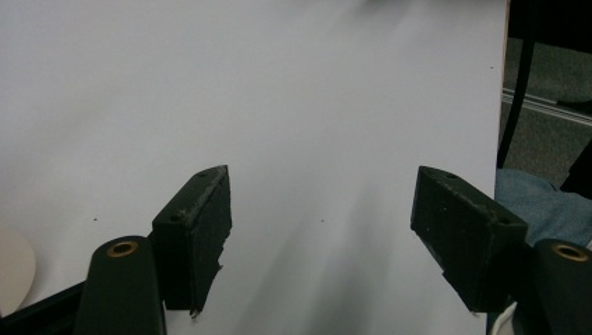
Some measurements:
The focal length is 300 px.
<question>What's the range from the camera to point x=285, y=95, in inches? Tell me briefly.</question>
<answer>Point x=285, y=95 is at a depth of 8.1 in.</answer>
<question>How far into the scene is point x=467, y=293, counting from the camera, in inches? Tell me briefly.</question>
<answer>Relative to the camera, point x=467, y=293 sits at a depth of 2.9 in.</answer>
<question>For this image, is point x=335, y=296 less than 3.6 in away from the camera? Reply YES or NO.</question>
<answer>NO.</answer>
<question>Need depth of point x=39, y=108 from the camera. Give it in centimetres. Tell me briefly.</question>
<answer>Point x=39, y=108 is at a depth of 19.6 cm.</answer>
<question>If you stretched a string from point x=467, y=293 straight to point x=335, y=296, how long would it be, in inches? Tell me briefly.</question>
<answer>The Euclidean distance from point x=467, y=293 to point x=335, y=296 measures 2.6 in.</answer>
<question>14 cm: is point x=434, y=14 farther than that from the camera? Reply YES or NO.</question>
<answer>YES.</answer>
